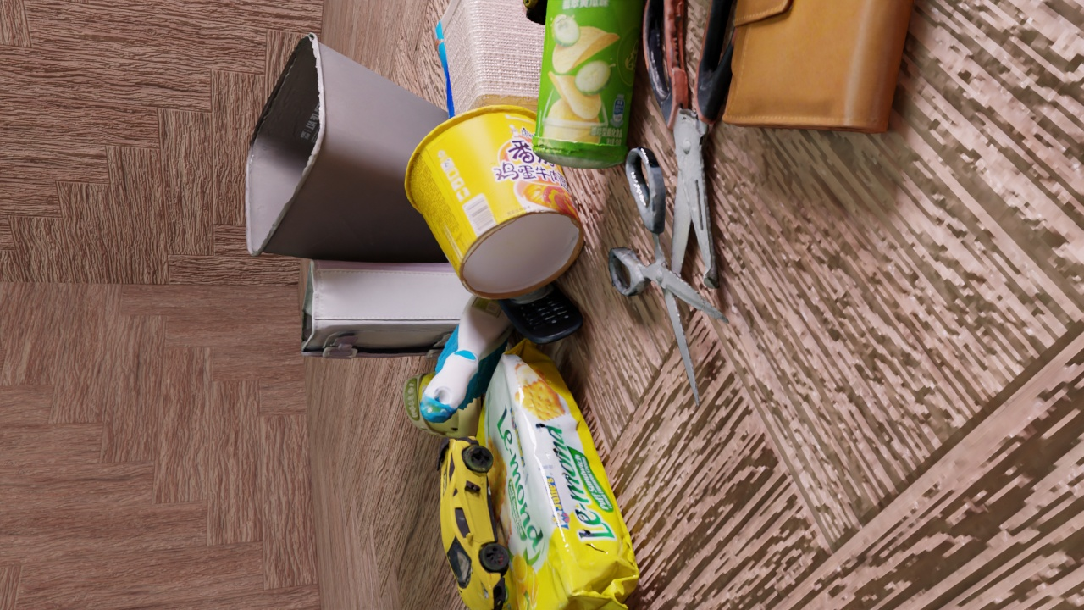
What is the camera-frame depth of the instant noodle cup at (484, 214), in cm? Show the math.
Edges: (451, 118), (537, 290)
Actual size across the line of sight: about 16.2 cm
Size in the image = sqrt((537 - 451)^2 + (290 - 118)^2) = 192 px
Focal length: about 780 px
Distance from the camera = focal length * actual size / size in the image = 780 * 16.2 / 192 = 65.8 cm
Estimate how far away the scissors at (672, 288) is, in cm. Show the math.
Edges: (636, 147), (696, 403)
Actual size across the line of sight: about 16.8 cm
Size in the image = sqrt((696 - 636)^2 + (403 - 147)^2) = 263 px
Distance from the camera = focal length * actual size / size in the image = 780 * 16.8 / 263 = 49.8 cm
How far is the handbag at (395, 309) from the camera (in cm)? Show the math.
Edges: (301, 294), (470, 297)
Actual size across the line of sight: about 19.3 cm
Size in the image = sqrt((470 - 301)^2 + (297 - 294)^2) = 169 px
Distance from the camera = focal length * actual size / size in the image = 780 * 19.3 / 169 = 89.1 cm
